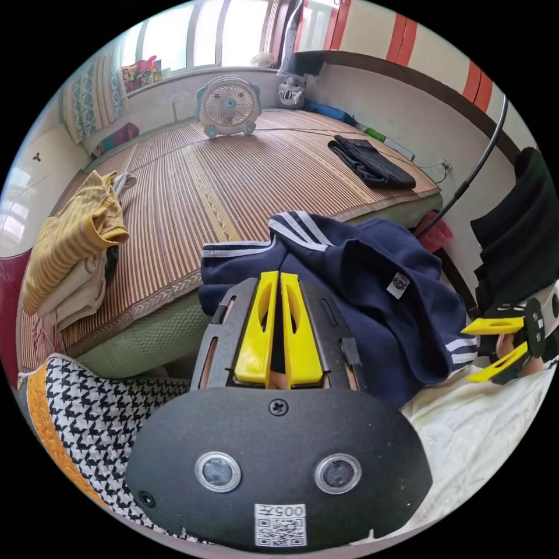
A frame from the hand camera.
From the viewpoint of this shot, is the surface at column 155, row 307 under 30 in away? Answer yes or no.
yes
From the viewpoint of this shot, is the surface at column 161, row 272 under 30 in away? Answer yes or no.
yes
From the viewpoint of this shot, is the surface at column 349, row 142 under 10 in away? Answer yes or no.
no
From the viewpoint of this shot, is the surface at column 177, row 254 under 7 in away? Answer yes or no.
no
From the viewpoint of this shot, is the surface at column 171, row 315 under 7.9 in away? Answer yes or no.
no
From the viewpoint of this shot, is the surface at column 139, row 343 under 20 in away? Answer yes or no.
yes
